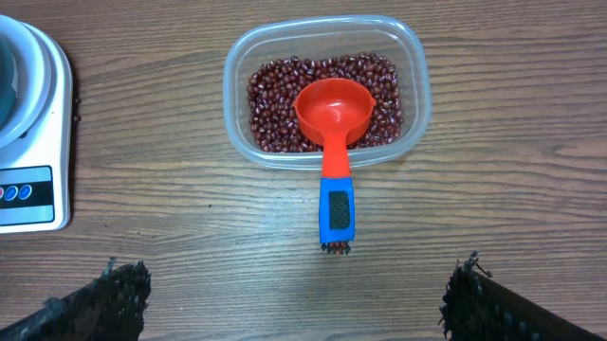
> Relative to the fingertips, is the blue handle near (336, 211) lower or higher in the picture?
higher
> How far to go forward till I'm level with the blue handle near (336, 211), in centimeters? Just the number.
9.9
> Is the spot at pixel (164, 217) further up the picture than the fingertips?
yes
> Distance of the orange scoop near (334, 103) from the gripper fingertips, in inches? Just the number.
8.4
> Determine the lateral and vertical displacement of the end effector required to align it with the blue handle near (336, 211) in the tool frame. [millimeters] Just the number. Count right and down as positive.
[+22, +37]
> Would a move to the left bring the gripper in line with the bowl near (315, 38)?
no
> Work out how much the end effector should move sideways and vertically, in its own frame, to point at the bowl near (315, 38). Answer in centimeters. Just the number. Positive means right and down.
[+1.1, -6.4]
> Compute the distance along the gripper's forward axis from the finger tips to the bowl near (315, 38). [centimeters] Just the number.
20.6
